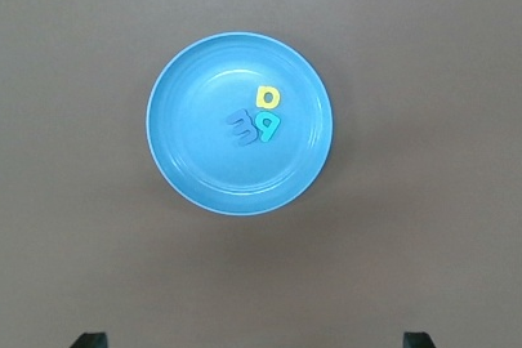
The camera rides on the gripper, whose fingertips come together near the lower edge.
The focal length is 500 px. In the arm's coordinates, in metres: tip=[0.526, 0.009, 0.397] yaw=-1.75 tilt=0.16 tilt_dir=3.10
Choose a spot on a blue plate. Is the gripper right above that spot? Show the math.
Blue plate: pixel (240, 120)
Where the gripper would land: (271, 126)
Error right in the picture ≈ -0.034 m
Error up in the picture ≈ 0.006 m
Picture right, in the arm's axes = (cos(yaw), sin(yaw)) = (cos(-1.75), sin(-1.75)) = (-0.178, -0.984)
Picture up, in the arm's axes = (-sin(yaw), cos(yaw)) = (0.984, -0.178)
Move = error right · picture right + error up · picture up = -0.034 · (-0.178, -0.984) + 0.006 · (0.984, -0.178) = (0.012, 0.032) m
New position = tip + move = (0.526, 0.009) + (0.012, 0.032) = (0.538, 0.041) m
Distance to move = √(0.012² + 0.032²) = 0.034 m
Lined up (within 0.02 m)? 0.034 ≥ 0.02, so no
